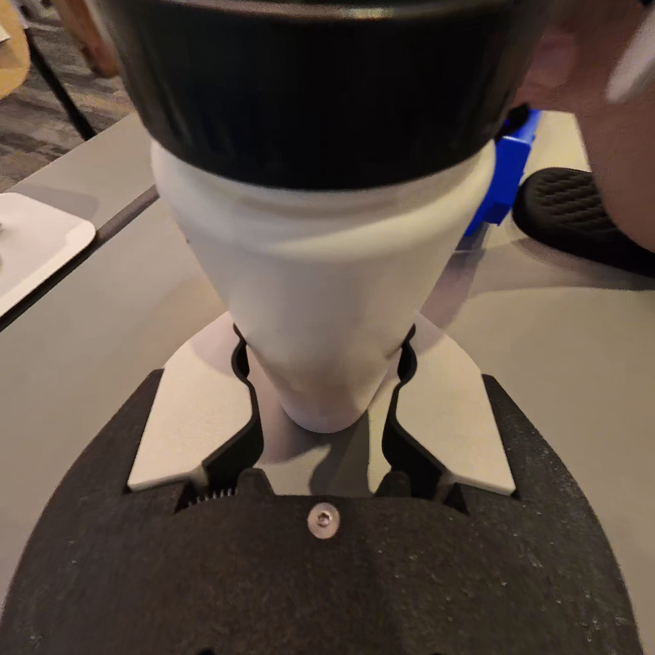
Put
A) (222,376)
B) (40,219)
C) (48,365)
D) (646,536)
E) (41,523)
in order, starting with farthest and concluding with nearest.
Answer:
(40,219) → (48,365) → (646,536) → (222,376) → (41,523)

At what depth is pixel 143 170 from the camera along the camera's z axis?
357mm

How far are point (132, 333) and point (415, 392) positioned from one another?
9.97 inches

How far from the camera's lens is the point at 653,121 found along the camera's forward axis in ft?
0.545

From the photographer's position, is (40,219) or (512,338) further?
(40,219)

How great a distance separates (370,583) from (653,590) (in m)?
0.244

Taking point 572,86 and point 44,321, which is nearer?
point 572,86

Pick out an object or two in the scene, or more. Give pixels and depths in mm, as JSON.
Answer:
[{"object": "white bottle", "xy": [319, 283], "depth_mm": 53}]

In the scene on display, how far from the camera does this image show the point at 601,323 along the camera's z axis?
9.71 inches

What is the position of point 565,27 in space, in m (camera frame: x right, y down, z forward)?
(0.099, -0.125, 0.114)

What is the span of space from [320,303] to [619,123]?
0.820 ft

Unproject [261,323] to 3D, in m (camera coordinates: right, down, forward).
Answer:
(-0.017, -0.001, 0.072)

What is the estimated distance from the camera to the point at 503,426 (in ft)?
0.235

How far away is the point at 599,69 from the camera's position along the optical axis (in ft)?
0.421

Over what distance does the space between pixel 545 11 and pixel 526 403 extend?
0.239 m

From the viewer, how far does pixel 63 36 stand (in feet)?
8.331

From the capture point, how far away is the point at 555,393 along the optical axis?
0.708 feet

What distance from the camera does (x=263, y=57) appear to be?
2.8 cm
